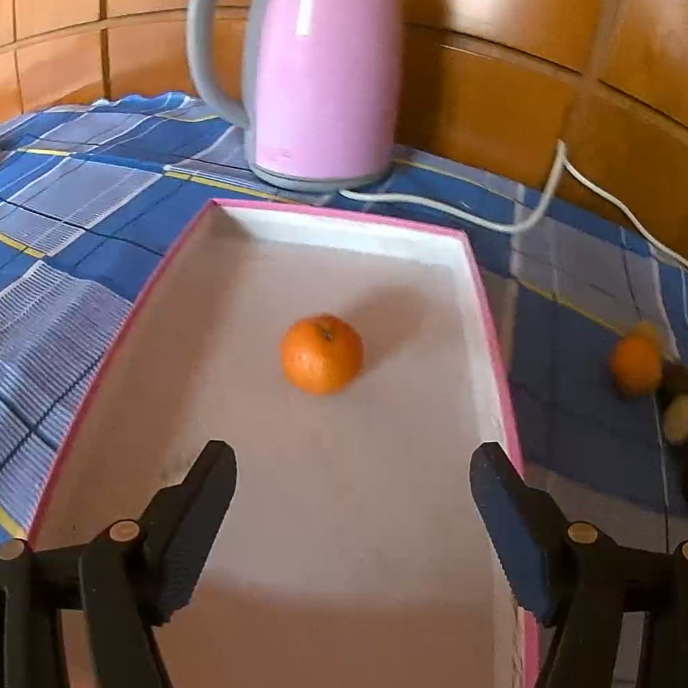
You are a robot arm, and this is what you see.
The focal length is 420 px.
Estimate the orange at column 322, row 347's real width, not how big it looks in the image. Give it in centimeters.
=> Just about 4.0 centimeters.
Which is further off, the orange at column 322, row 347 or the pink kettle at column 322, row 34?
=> Farther: the pink kettle
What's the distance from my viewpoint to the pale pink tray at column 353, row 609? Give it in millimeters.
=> Around 140 millimeters.
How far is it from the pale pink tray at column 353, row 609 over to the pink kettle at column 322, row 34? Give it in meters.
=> I'd say 0.370 meters.
